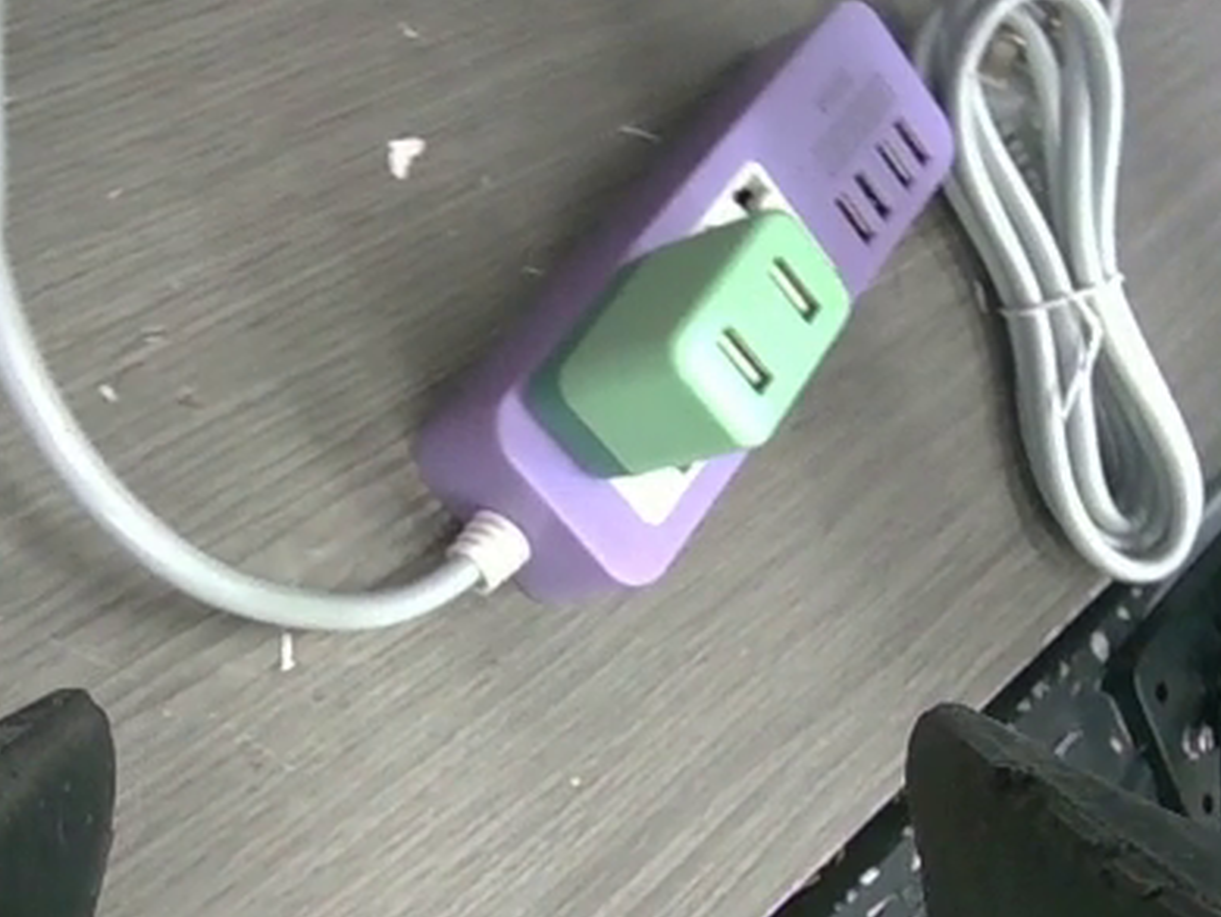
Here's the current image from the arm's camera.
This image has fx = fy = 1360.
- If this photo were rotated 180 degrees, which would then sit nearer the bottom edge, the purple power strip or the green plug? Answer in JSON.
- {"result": "the purple power strip"}
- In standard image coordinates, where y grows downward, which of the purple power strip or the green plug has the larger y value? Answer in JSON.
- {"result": "the green plug"}
